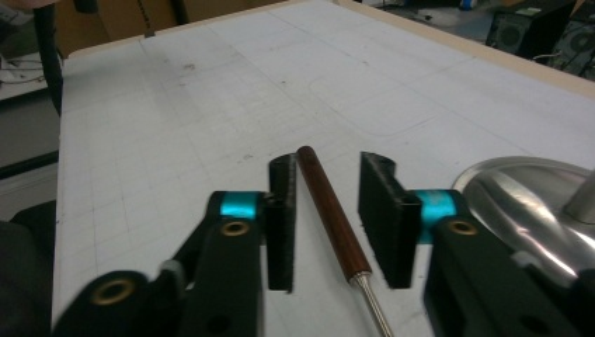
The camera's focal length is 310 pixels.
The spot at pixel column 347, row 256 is 1.6 centimeters above the table.
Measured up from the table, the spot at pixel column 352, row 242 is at 1.7 centimeters.
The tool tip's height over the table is 10.3 centimeters.
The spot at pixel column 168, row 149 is 0.0 centimeters above the table.
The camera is 18.4 centimeters above the table.
